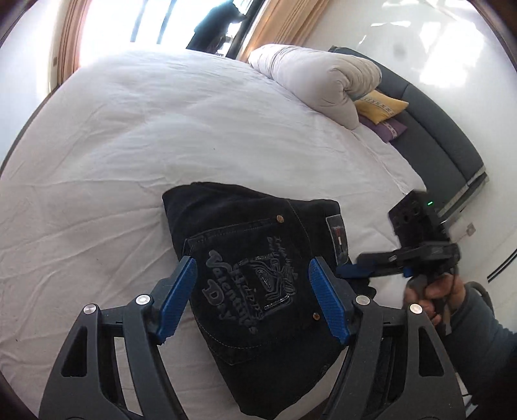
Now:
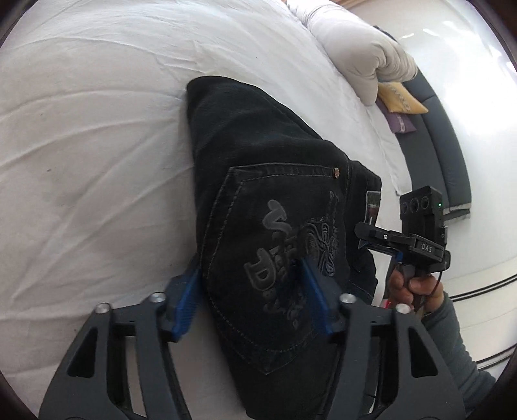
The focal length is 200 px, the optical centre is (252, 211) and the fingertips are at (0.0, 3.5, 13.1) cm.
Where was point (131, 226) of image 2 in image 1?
[143, 284]
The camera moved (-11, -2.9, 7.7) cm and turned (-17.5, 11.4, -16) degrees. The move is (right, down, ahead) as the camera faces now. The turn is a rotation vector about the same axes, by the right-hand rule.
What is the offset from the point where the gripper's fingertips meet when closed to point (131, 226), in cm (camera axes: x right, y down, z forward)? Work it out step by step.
Same point in image 1: (143, 284)
Lens distortion: too large to triangulate
Depth by eye: about 12.2 cm
Right of the camera: about -8.5 cm
Down from the camera: about 1.1 cm
Offset = (right, down, depth) - fingertips = (-8.5, 1.1, 12.2) - (0.0, 3.5, 13.1) = (-8.5, -2.4, -0.9) cm
If I closed now, would that point be between the fingertips? no
